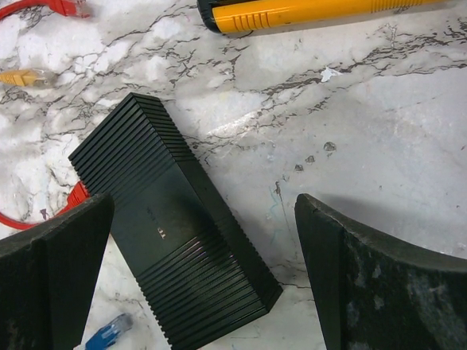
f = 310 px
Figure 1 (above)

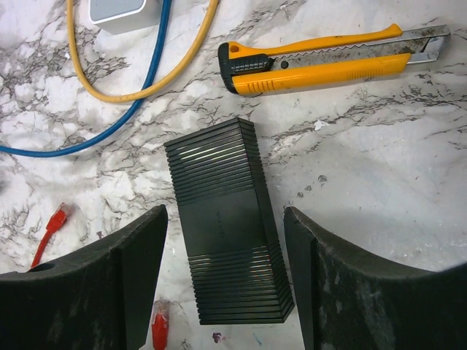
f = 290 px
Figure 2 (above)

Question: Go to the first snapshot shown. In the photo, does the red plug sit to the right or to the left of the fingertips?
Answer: left

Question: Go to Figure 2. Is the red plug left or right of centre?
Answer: left

